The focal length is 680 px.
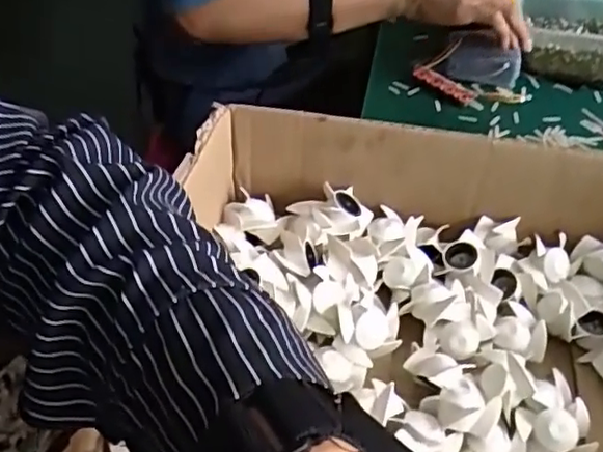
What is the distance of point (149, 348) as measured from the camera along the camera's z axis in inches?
8.45

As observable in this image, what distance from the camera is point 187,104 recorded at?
1.02 m

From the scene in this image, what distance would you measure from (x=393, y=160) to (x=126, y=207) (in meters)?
0.28

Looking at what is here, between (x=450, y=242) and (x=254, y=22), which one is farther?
(x=254, y=22)

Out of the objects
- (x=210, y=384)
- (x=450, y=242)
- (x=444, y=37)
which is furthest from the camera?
(x=444, y=37)

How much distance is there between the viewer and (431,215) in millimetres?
506

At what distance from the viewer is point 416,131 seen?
0.46 metres

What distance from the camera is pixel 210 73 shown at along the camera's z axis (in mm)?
880

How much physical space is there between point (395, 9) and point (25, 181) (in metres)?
0.58

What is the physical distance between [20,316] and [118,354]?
68 millimetres

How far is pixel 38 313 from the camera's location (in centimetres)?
26.5

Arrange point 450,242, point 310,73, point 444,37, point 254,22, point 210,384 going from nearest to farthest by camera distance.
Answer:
point 210,384
point 450,242
point 254,22
point 444,37
point 310,73

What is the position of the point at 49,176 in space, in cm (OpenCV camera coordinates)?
(-9.4, -1.8, 25.3)

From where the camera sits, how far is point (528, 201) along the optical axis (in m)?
0.48

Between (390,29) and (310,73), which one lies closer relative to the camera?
(390,29)

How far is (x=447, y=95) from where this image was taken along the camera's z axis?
0.73 metres

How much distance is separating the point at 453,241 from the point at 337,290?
0.11m

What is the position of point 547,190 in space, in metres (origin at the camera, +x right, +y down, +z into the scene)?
(0.170, -0.025, 0.466)

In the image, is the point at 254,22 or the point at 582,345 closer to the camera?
the point at 582,345

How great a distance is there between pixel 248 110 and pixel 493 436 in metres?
0.26

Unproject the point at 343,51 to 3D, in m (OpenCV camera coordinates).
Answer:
(0.050, -0.210, 0.804)

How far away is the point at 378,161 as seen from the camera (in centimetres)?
48.5

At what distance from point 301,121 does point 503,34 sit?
345 millimetres
